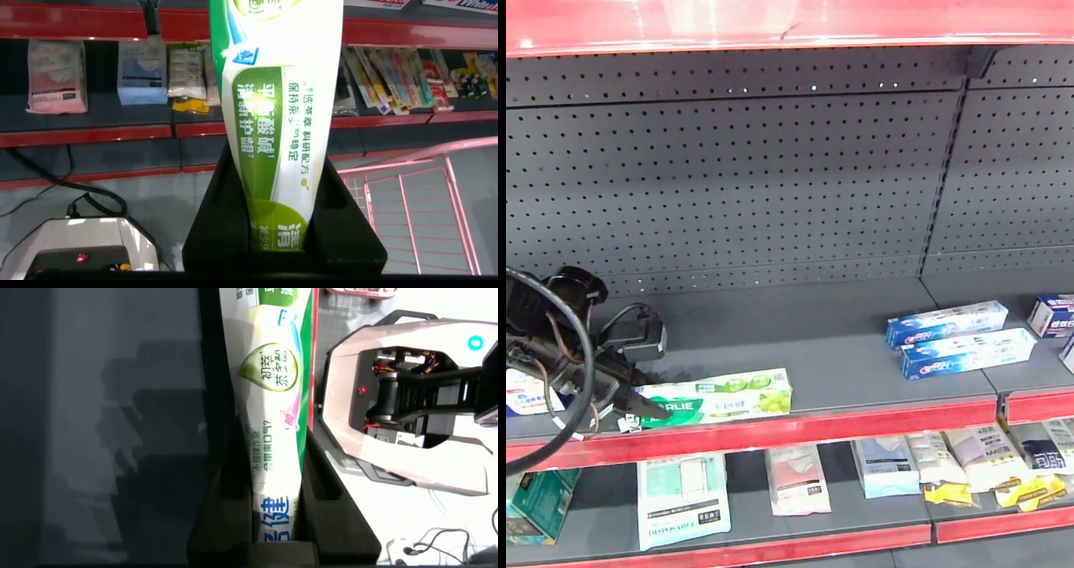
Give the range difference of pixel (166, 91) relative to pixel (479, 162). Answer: -746 mm
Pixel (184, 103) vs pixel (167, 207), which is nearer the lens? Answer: pixel (184, 103)
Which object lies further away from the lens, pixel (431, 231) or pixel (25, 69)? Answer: pixel (431, 231)
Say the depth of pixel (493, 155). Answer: 1436 mm
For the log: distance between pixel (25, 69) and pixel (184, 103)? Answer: 409 mm
